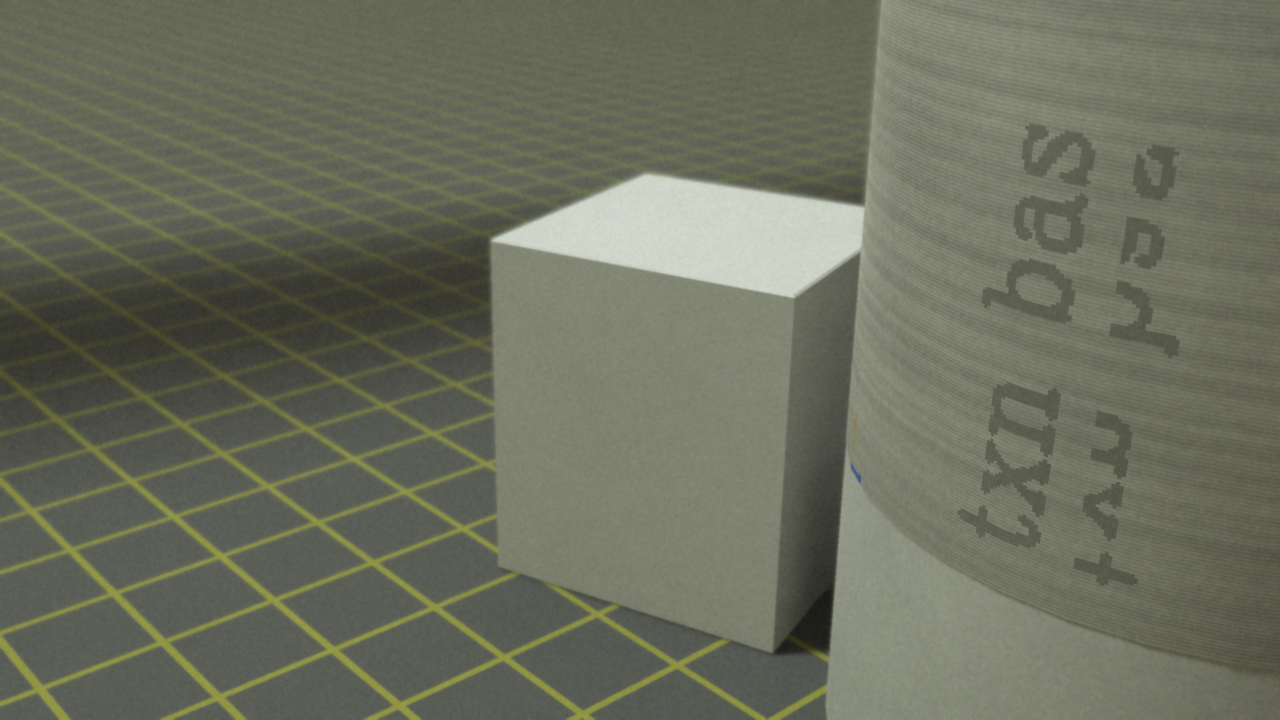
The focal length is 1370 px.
How far is the surface at 1,426 from me, looking through this camera?
[A] 1.028 m [B] 0.657 m [C] 0.420 m [D] 0.268 m
D
Find the depth of the block at 677,400.
[A] 0.107 m [B] 0.193 m
B
Which is closer to the camera if you compare the surface at 671,616 and the surface at 1032,497?
[A] the surface at 671,616 [B] the surface at 1032,497
B
Okay, the surface at 652,213 versus the surface at 91,403: which one's closer to the camera?
[A] the surface at 652,213 [B] the surface at 91,403
A
What's the depth of the surface at 928,369 in this frame?
[A] 0.206 m [B] 0.425 m [C] 0.296 m [D] 0.143 m
D
Please tell me the depth of the surface at 1133,622 as seen from the camera.
[A] 0.132 m [B] 0.277 m
A
How far is the surface at 1,426 located from the block at 677,400?
[A] 0.151 m [B] 0.259 m
A
Length of the straight line joining the surface at 928,369 and the surface at 1133,622?
[A] 0.047 m [B] 0.068 m [C] 0.032 m
C
